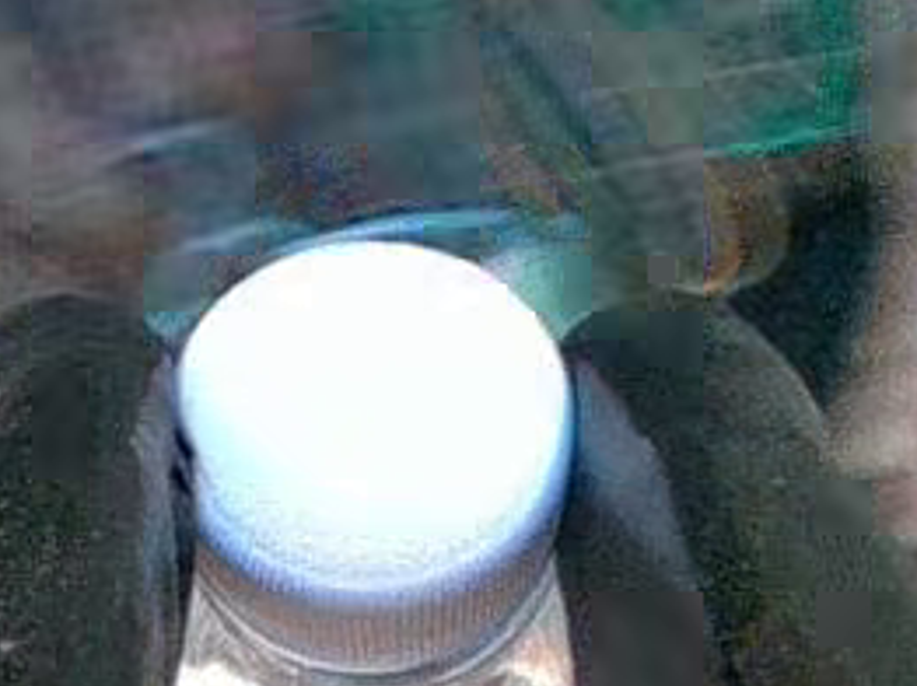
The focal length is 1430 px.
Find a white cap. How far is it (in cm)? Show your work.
Location: (376, 418)
Endpoints: (374, 243), (374, 670)
Apparent size = 670 - 243 = 427 px
Real size ~ 2.9 cm
Depth = focal length * real size / apparent size = 1430 * 2.9 / 427 = 9.7 cm
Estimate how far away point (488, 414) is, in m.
0.092
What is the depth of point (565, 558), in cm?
9.4
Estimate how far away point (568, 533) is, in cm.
9.3
